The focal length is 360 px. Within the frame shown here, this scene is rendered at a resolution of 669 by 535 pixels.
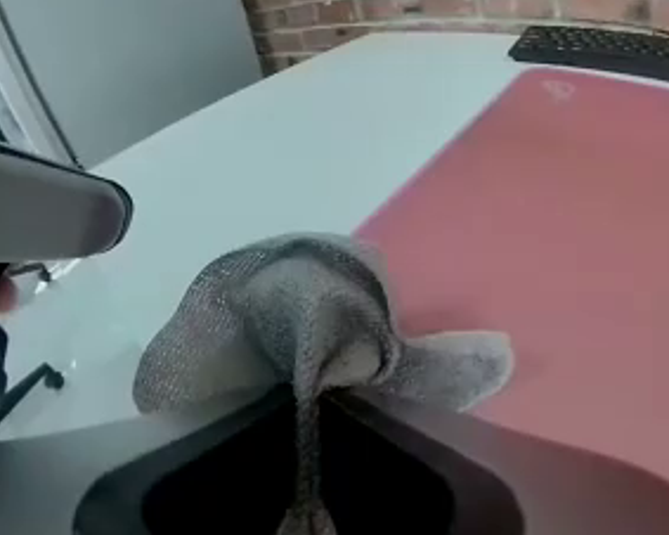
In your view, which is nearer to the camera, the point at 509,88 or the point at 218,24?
the point at 509,88

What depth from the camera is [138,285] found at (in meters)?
0.204

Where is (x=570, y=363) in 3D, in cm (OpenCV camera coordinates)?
(9.0, 3.9, 12.4)

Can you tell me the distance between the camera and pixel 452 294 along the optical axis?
15.8 centimetres

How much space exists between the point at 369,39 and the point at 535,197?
52.3 cm

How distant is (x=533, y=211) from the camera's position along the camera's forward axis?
0.598 ft

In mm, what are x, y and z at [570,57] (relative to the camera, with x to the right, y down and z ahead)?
(263, -217, 307)

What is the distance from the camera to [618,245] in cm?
15.4

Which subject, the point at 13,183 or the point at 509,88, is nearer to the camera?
the point at 13,183

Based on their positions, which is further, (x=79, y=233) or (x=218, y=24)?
(x=218, y=24)

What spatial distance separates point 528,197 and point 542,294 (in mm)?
70

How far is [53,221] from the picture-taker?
8.7cm

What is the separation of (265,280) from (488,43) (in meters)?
0.490

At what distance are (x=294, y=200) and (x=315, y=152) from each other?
0.065m

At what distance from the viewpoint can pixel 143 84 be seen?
58.2 centimetres

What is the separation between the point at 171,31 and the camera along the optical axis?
0.573 metres

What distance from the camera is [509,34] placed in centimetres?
44.7

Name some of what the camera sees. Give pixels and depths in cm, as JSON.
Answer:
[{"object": "cloth", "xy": [299, 316], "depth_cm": 11.4}]
